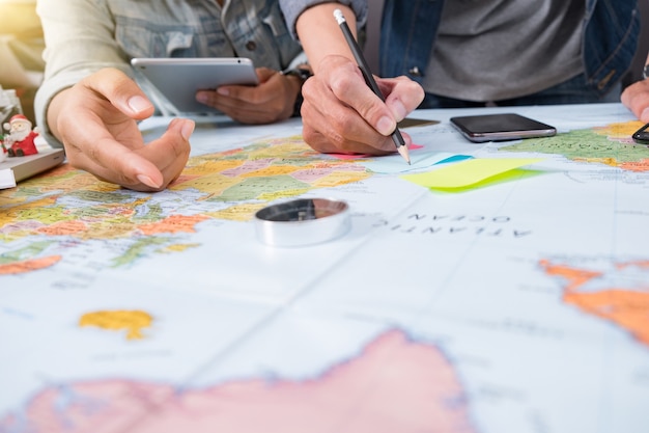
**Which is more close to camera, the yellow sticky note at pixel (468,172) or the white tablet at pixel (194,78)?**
yellow sticky note

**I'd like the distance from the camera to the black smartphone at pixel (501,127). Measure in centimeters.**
77

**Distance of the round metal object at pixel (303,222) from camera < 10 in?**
nope

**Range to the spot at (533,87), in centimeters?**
107

